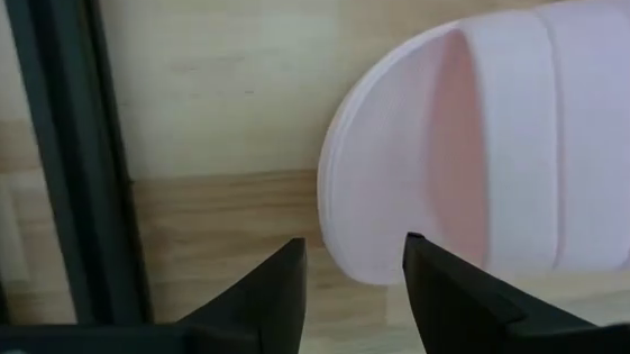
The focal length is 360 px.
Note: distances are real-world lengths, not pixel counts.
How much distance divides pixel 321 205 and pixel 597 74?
0.326 feet

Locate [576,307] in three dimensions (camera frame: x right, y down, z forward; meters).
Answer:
(0.141, 0.070, 0.189)

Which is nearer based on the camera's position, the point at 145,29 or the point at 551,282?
the point at 145,29

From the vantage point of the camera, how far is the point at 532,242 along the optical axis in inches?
4.60

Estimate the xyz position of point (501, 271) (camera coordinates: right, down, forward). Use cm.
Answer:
(6.5, 3.3, 12.4)

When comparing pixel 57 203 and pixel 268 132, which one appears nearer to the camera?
pixel 57 203

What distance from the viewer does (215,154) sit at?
156 mm

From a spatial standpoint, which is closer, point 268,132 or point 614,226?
point 614,226

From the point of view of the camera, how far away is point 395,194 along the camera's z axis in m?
0.150

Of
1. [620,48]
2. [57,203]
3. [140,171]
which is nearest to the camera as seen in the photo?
[620,48]

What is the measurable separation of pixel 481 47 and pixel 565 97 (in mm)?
30

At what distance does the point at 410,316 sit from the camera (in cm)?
17.9

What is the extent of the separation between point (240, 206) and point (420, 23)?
11.1cm

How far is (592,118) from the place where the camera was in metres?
0.110

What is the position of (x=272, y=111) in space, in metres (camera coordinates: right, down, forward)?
(-0.018, -0.028, 0.156)

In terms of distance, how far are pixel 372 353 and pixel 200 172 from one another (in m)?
0.122

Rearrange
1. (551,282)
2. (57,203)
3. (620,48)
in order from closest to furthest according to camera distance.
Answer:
(620,48), (57,203), (551,282)

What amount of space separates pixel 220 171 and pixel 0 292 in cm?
10.0

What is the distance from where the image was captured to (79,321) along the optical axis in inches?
5.44

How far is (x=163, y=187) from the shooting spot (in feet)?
0.502

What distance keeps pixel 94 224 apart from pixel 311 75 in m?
0.102

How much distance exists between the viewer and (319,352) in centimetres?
17.6

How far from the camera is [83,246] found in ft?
0.436
